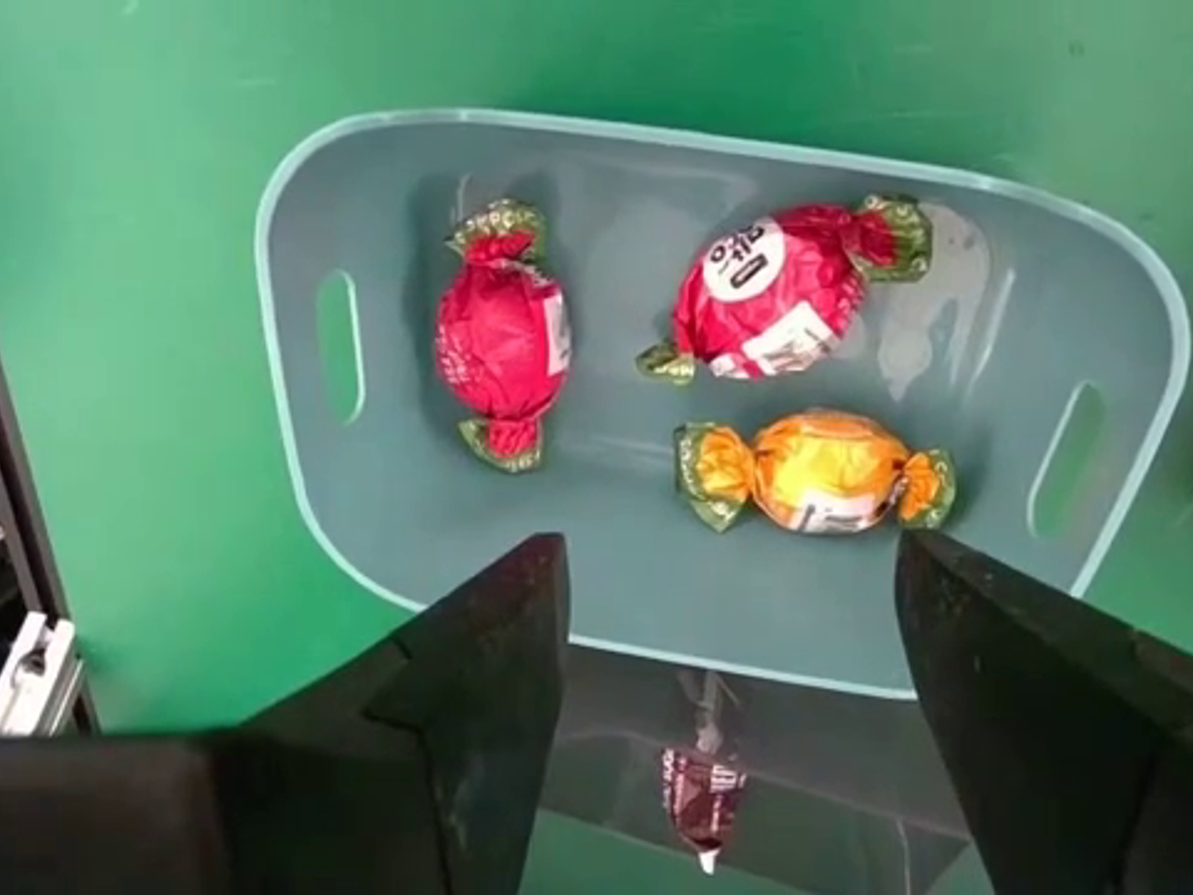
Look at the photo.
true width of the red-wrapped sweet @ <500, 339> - 1.2 inches
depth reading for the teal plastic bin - 7.0 inches
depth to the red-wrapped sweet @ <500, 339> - 7.1 inches
